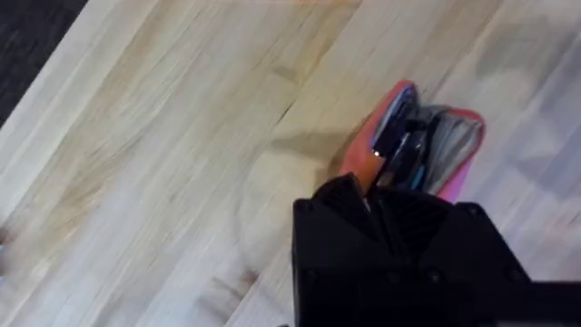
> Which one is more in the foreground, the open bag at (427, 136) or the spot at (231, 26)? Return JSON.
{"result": "open bag at (427, 136)"}
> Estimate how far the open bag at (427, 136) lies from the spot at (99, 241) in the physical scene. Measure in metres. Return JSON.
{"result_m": 0.419}
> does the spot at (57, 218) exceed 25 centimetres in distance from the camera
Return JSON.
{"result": true}
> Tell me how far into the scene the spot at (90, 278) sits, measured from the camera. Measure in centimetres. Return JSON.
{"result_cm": 42.5}
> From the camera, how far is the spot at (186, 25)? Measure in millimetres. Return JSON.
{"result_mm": 431}
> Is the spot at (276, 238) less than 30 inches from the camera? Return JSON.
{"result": true}
